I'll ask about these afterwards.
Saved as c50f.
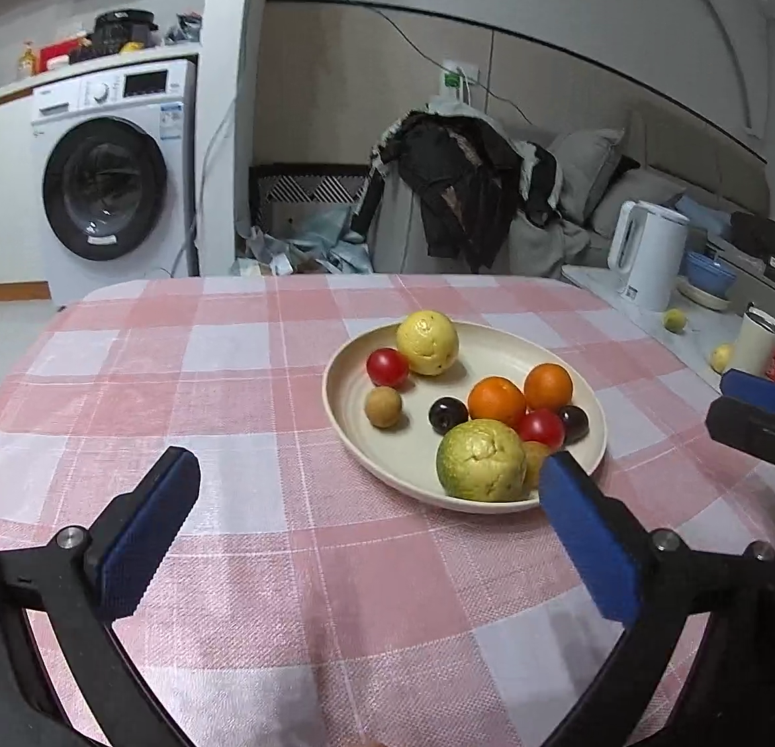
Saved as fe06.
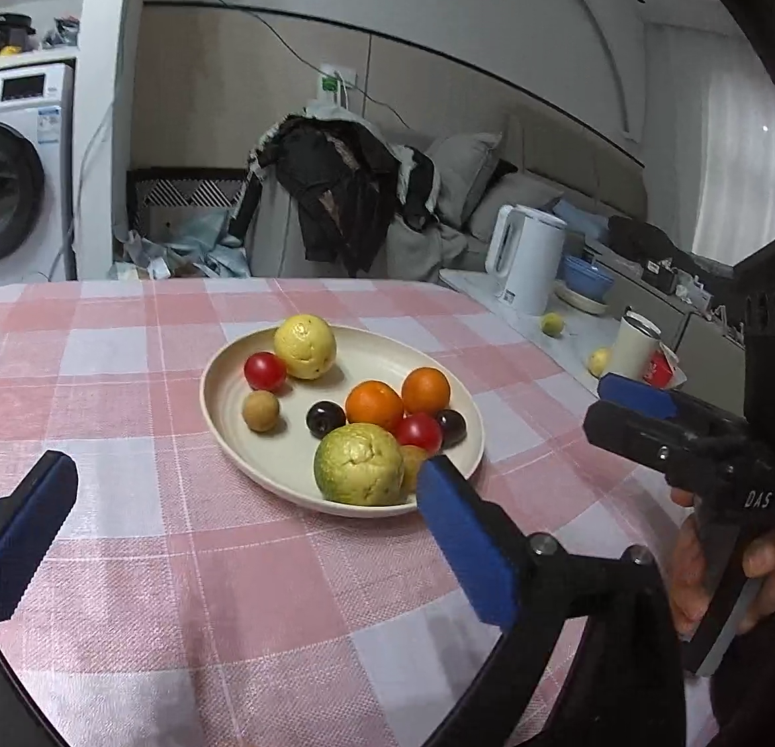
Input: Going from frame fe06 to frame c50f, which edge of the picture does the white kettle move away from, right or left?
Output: left
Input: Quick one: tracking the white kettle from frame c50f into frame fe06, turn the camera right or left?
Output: left
